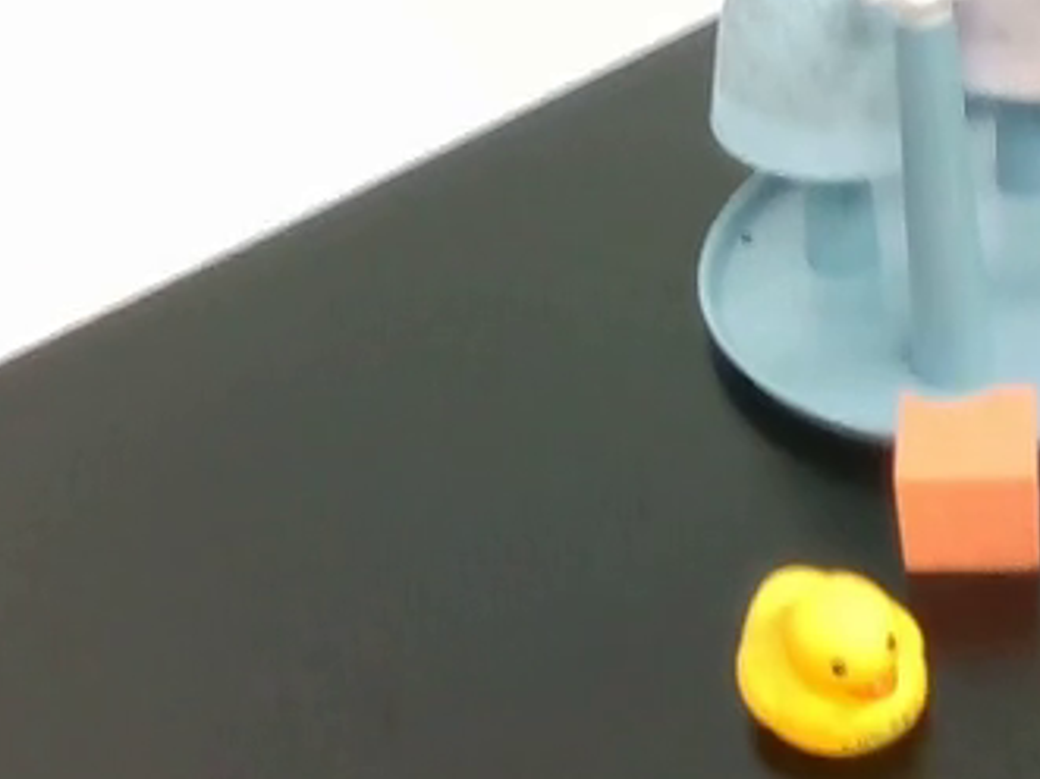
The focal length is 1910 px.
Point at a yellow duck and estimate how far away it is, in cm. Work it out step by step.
Location: (831, 658)
Endpoints: (739, 661), (925, 661)
Apparent size = 925 - 739 = 186 px
Actual size: about 4.9 cm
Distance = focal length * actual size / apparent size = 1910 * 4.9 / 186 = 50.3 cm
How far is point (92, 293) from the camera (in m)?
0.733
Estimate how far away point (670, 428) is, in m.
0.621
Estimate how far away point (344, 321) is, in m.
0.699
